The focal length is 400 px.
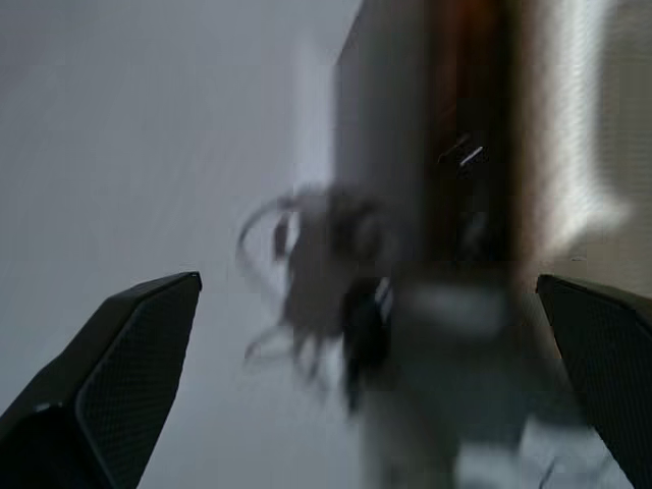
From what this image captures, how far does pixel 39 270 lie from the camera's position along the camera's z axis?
58.1cm

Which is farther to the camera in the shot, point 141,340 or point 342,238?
point 342,238

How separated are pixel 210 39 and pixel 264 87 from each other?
10.6cm

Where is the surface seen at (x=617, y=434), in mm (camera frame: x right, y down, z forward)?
(59, 37, 79)

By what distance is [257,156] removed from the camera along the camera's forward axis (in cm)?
57.4

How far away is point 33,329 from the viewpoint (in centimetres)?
58.1

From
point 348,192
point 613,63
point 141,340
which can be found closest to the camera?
point 141,340

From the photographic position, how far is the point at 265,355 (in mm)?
576

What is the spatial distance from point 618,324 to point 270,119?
1.814ft

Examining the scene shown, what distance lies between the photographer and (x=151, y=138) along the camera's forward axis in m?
0.576

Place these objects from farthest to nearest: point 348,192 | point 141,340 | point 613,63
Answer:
point 348,192, point 613,63, point 141,340

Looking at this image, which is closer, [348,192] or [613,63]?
[613,63]

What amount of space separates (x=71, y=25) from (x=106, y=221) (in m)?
0.291

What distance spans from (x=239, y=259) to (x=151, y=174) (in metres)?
0.178

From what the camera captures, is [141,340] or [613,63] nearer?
[141,340]

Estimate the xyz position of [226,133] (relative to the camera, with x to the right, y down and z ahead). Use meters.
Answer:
(-0.140, -0.166, 0.574)

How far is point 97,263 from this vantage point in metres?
0.579

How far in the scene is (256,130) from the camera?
0.573 meters

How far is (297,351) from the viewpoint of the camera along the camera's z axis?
0.580m

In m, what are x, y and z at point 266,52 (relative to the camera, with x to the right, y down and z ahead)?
(-0.083, -0.284, 0.571)

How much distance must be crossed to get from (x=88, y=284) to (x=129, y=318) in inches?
23.15

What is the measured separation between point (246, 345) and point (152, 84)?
404 mm

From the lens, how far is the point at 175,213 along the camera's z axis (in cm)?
57.6
